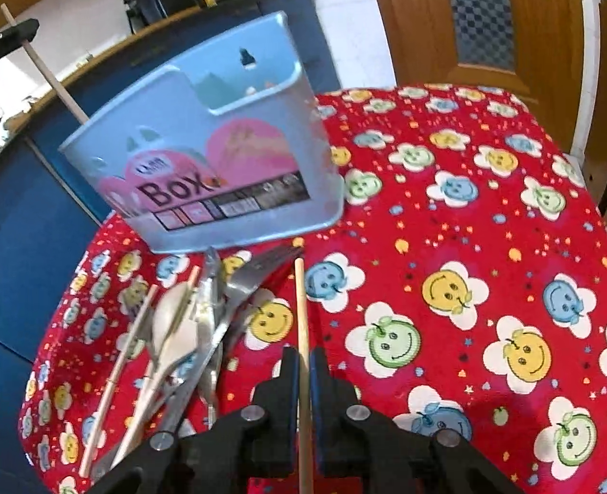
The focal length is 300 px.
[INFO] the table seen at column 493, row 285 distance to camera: 14 cm
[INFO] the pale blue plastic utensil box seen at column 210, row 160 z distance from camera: 17 cm
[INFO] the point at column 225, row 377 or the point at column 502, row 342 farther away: the point at column 225, row 377
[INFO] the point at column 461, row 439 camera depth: 6 cm
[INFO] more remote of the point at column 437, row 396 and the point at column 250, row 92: the point at column 250, row 92
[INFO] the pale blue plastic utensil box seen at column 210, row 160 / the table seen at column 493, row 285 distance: 18 cm
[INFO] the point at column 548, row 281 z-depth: 13 cm
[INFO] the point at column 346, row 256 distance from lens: 19 cm
